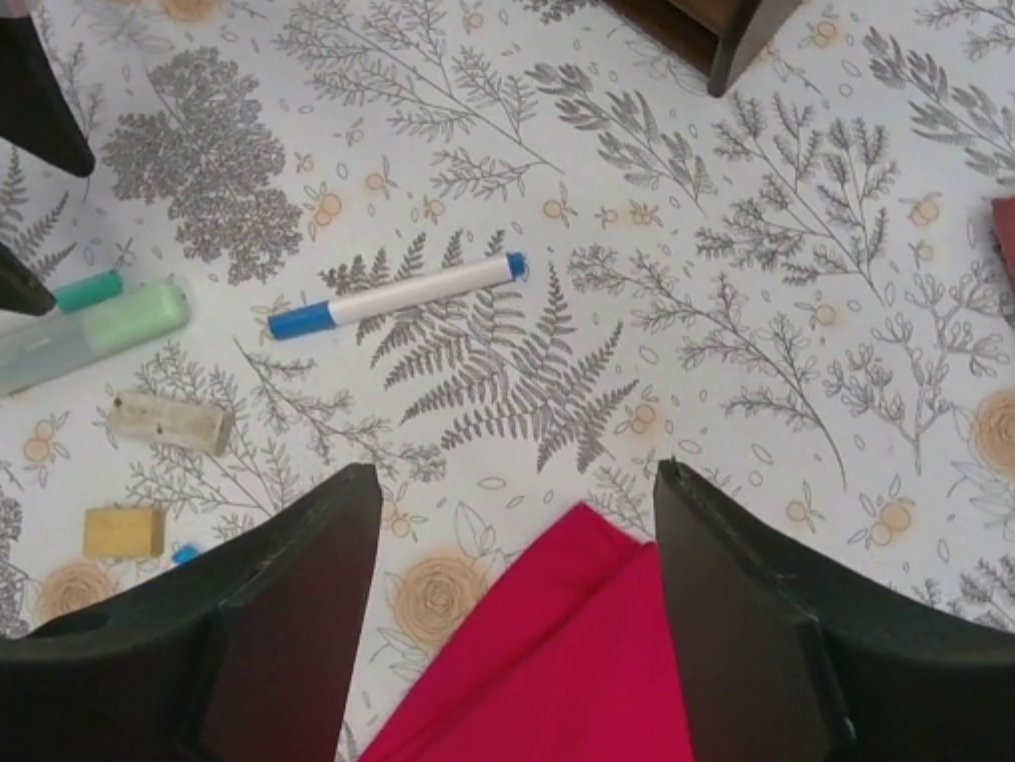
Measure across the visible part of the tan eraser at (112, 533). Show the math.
Real size ≈ 3.5 cm
Edges: (84, 533), (162, 533)
Size in the image = 162 − 84 = 78 px
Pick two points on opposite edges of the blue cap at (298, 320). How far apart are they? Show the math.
Real size ≈ 2.9 cm
Edges: (270, 327), (331, 314)
Size in the image = √((331 − 270)² + (327 − 314)²) = 62 px
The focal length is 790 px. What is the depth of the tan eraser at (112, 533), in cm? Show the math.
Depth = focal length × real size / size in the image = 790 × 3.5 / 78 = 35.4 cm
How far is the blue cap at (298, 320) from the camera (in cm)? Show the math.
Depth = focal length × real size / size in the image = 790 × 2.9 / 62 = 37.0 cm
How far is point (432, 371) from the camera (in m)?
0.37
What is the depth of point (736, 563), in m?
0.09
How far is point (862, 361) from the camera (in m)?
0.35
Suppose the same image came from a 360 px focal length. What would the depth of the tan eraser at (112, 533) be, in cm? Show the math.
Depth = focal length × real size / size in the image = 360 × 3.5 / 78 = 16.2 cm
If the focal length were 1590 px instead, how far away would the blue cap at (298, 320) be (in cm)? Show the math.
Depth = focal length × real size / size in the image = 1590 × 2.9 / 62 = 74.4 cm
